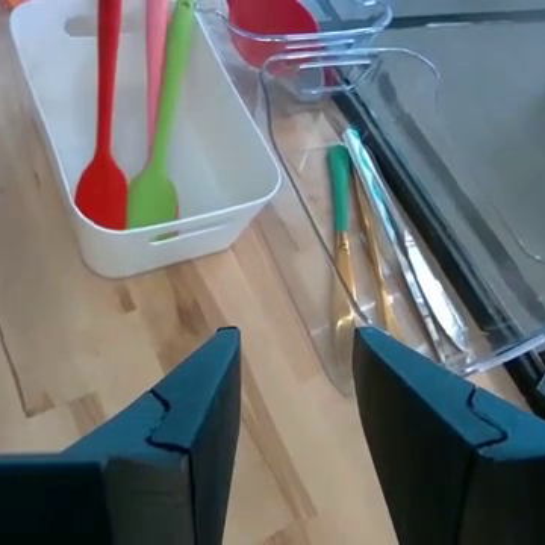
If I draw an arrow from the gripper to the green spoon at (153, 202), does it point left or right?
left
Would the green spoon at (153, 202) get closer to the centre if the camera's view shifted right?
no
